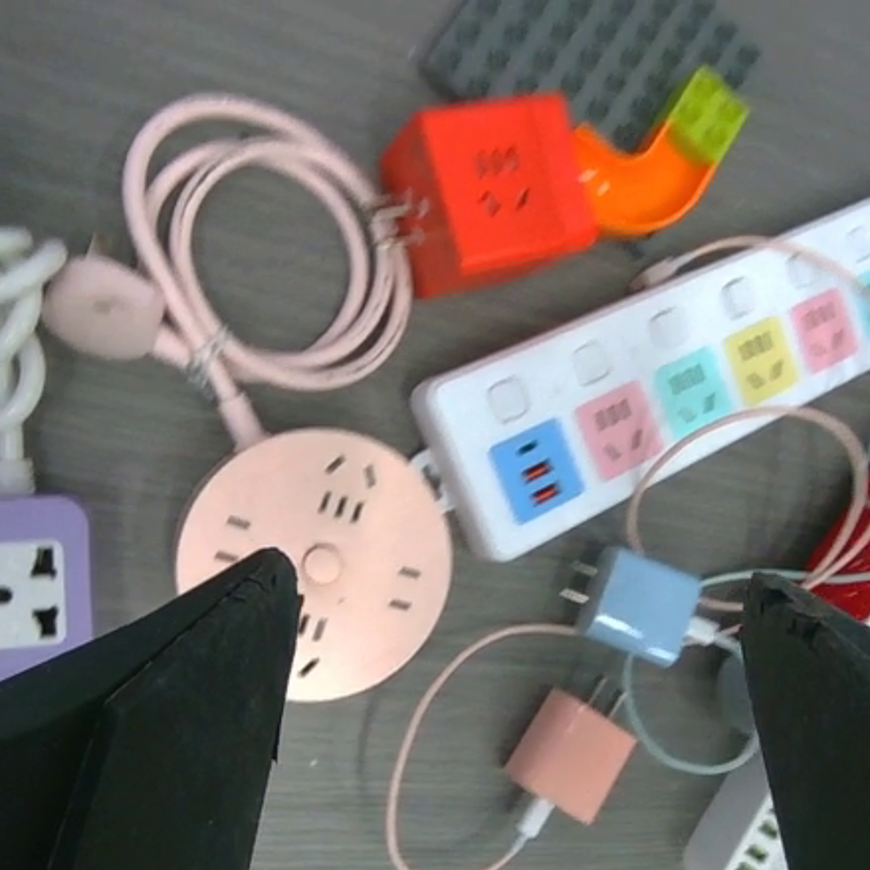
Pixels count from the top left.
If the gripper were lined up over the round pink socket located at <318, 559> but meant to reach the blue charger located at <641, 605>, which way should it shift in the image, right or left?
Right.
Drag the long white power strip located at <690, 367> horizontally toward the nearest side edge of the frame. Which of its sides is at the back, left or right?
Left.
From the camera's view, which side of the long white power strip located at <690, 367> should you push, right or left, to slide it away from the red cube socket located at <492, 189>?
Left.
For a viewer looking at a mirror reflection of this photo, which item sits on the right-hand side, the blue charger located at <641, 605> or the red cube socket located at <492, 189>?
The red cube socket.
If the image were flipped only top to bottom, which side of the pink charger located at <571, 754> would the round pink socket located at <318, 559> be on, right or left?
Left.
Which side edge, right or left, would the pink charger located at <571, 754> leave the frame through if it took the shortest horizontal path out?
Right.
